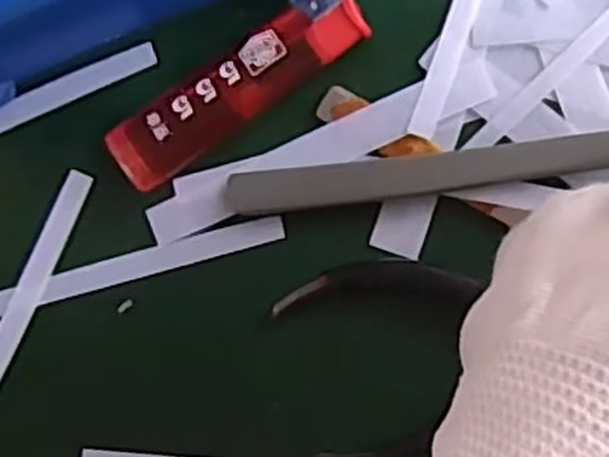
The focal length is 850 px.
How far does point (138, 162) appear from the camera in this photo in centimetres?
26.1

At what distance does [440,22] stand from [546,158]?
0.171ft

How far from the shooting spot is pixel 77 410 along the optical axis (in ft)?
0.884

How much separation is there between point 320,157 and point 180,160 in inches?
1.67

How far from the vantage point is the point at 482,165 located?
23.7 centimetres

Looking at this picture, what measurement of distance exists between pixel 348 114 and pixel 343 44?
20mm

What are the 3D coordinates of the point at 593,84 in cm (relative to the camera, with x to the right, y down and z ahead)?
(8.2, -4.1, 23.1)

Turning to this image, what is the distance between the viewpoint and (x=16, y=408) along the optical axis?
27.3cm

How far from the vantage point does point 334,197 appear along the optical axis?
0.249 meters

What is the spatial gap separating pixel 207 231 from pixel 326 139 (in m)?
0.047

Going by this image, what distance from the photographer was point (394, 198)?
24.5 cm

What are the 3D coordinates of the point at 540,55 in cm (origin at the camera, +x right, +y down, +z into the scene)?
(6.8, -5.0, 23.6)

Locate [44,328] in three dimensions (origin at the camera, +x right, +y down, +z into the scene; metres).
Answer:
(-0.078, 0.031, 0.277)

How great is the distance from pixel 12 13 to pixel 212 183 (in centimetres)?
7.5

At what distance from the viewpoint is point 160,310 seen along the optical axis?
0.270m

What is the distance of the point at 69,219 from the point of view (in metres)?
0.277

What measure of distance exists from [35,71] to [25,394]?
3.90 inches

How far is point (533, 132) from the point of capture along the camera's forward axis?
0.235 m
